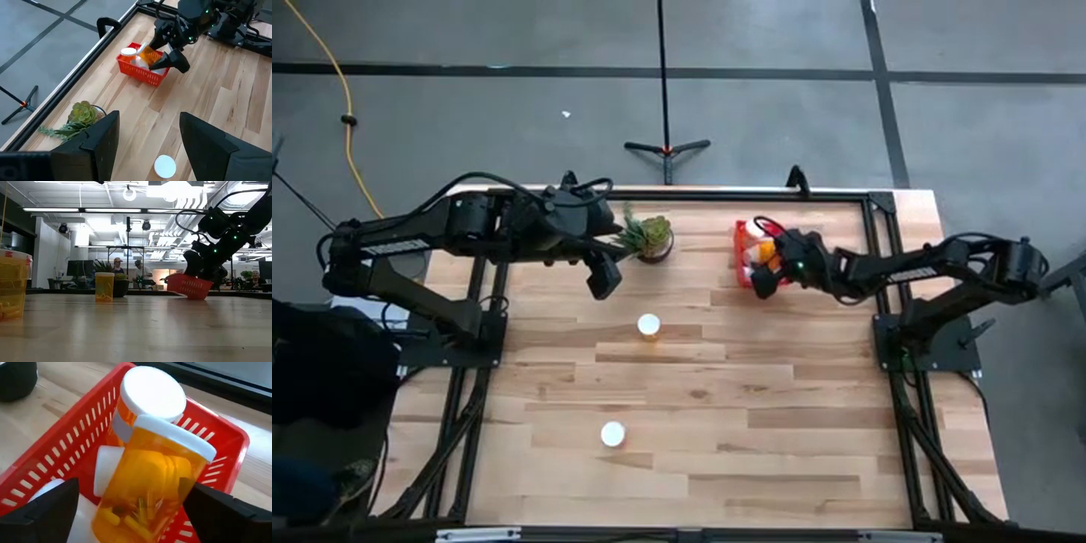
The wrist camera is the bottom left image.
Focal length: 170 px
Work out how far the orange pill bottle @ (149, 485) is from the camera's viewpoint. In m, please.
0.080

